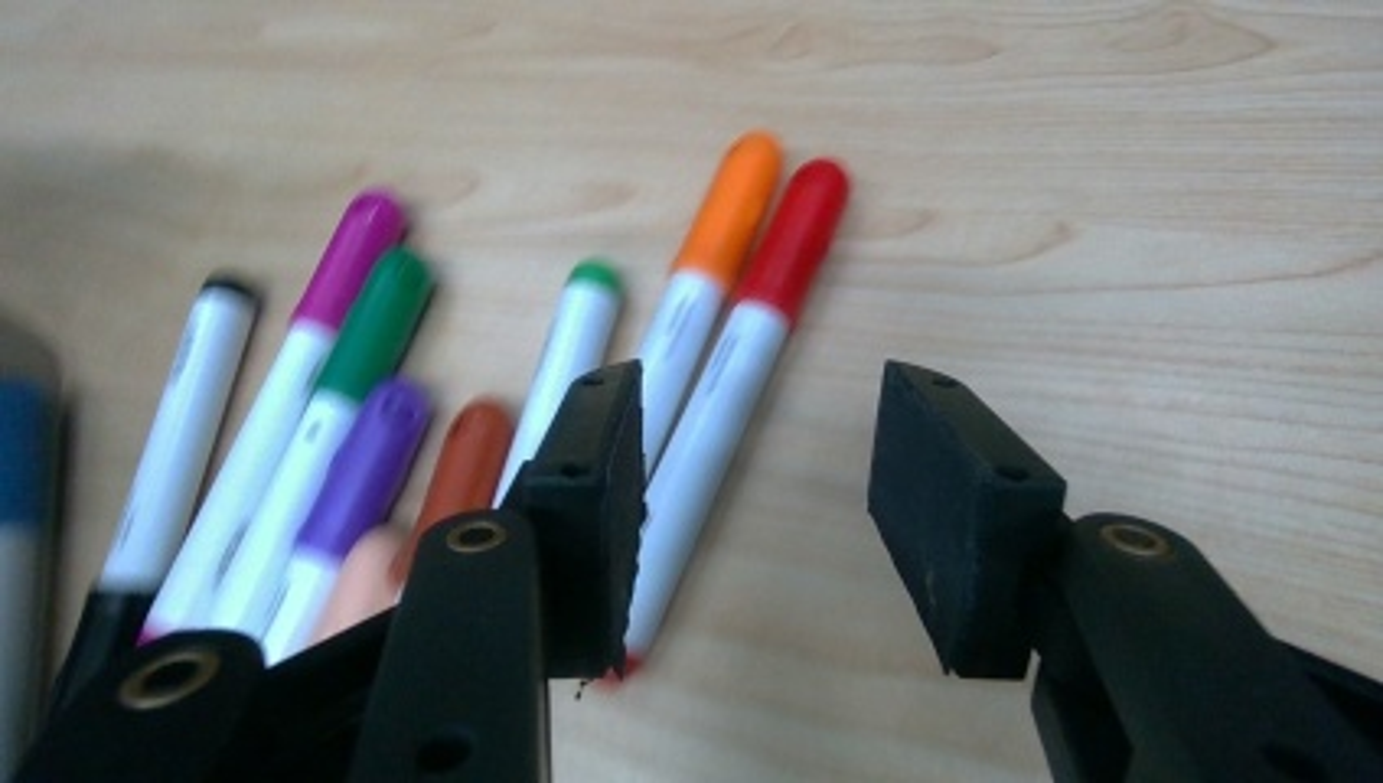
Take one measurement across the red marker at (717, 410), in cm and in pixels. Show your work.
Real span: about 1.4 cm
Opposite edges: (693, 399), (746, 423)
Span in pixels = sqrt((746 - 693)^2 + (423 - 399)^2) = 58 px
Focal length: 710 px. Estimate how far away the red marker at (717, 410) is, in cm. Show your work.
Distance = focal length * real span / span in pixels = 710 * 1.4 / 58 = 17.1 cm
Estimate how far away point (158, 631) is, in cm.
16.9
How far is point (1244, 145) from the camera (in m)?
0.176
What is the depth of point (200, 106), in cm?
25.6
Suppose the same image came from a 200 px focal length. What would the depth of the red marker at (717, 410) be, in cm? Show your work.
Distance = focal length * real span / span in pixels = 200 * 1.4 / 58 = 4.8 cm
